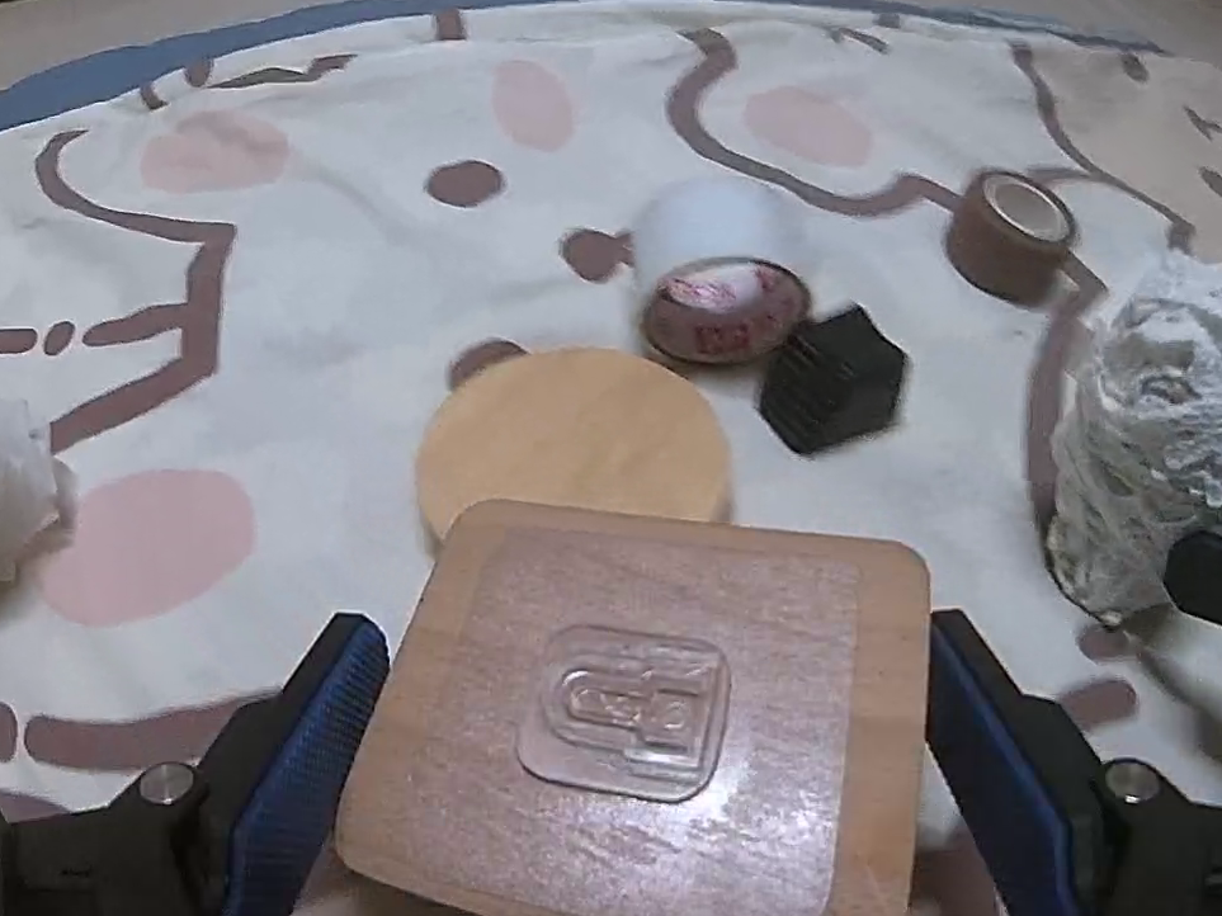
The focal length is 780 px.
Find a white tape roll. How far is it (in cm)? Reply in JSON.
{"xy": [722, 294], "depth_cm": 17.9}
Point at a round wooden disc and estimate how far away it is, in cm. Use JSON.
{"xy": [609, 431], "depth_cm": 16.6}
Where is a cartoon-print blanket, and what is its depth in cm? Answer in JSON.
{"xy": [236, 277], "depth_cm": 20.8}
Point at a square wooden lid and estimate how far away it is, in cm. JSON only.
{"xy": [637, 735], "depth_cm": 9.3}
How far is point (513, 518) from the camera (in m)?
0.119
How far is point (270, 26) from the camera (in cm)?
31.9
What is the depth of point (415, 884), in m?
0.082
